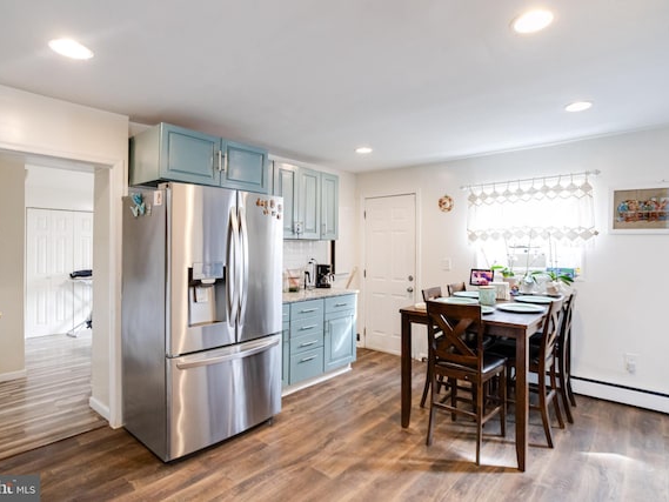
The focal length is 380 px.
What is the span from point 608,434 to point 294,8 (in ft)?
11.2

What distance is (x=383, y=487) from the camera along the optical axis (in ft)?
7.12

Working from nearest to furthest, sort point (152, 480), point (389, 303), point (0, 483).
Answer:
point (0, 483)
point (152, 480)
point (389, 303)

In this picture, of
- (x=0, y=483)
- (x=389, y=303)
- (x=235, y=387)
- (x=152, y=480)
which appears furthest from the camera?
(x=389, y=303)

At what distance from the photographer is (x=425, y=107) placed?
2.71 m

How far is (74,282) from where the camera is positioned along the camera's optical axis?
622cm

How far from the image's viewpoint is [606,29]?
1.72m

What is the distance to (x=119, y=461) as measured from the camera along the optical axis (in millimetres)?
2407

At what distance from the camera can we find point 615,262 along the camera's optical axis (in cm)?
334

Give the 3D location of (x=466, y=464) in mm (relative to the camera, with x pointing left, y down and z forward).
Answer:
(-829, 1347, 2380)

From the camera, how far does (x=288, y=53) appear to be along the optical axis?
1.96 metres

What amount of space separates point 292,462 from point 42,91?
2.86 m

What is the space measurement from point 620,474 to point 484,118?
2.52 m

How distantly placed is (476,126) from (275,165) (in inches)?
74.0

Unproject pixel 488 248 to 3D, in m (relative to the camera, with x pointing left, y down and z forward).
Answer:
(-1.65, -0.03, 4.06)

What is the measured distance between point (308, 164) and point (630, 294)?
11.3ft

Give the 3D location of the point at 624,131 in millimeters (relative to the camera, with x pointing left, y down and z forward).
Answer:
(-2480, -1025, 3224)

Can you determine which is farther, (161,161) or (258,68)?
(161,161)

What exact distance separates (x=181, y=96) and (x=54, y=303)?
5211 mm

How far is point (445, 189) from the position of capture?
4400 mm

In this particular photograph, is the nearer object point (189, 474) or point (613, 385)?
point (189, 474)

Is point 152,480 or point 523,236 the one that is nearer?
point 152,480

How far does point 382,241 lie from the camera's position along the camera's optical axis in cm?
495
